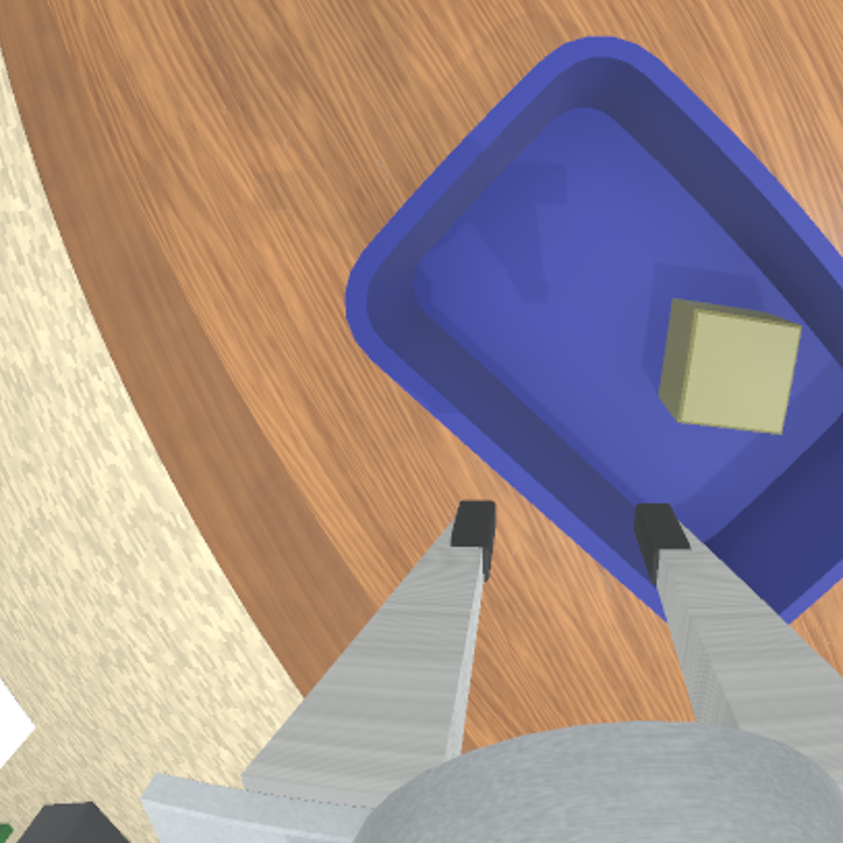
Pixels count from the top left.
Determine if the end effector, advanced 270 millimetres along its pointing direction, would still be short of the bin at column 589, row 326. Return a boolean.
False
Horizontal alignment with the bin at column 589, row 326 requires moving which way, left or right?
Relative to my fingers, the bin at column 589, row 326 is on my right.
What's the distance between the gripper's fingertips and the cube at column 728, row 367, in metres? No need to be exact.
Right now, the cube at column 728, row 367 is 0.11 metres from the gripper tips.
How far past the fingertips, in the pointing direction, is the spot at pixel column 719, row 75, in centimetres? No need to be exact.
Along the gripper's pointing direction, the spot at pixel column 719, row 75 lies ahead of the fingertips by 13 centimetres.
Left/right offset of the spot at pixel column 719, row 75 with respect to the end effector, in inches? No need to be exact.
Taken left-right from the claw, the spot at pixel column 719, row 75 is located 3 inches to the right.
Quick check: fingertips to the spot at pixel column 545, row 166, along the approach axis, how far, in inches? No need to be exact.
Looking down the gripper's axis, the fingertips are behind the spot at pixel column 545, row 166 by 5 inches.
